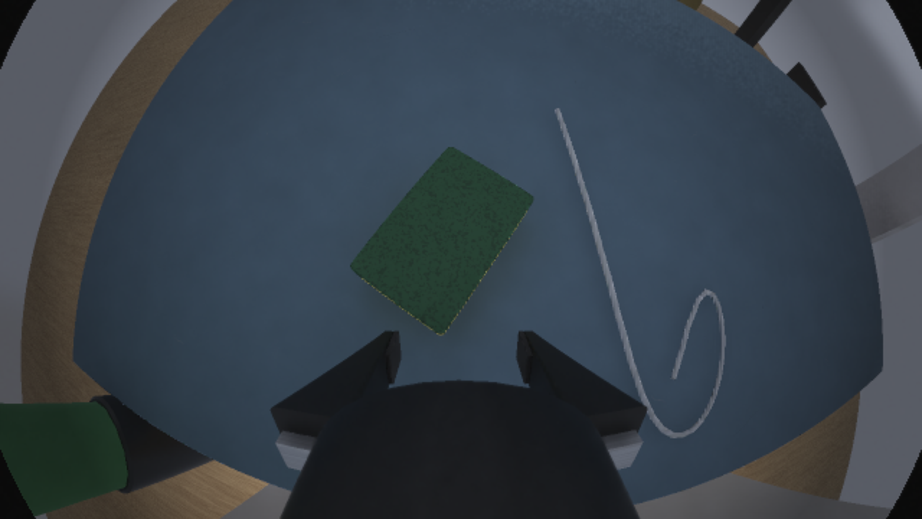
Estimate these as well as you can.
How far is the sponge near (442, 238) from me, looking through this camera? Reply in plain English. Looks like 15.4 cm.
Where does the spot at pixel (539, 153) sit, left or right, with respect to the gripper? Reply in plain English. Should be right.
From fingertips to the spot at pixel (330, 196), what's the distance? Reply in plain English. I estimate 12.9 cm.
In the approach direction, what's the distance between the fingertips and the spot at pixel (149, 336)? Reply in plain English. Approximately 1.8 cm.
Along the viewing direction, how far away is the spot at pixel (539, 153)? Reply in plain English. Looks like 20.5 cm.
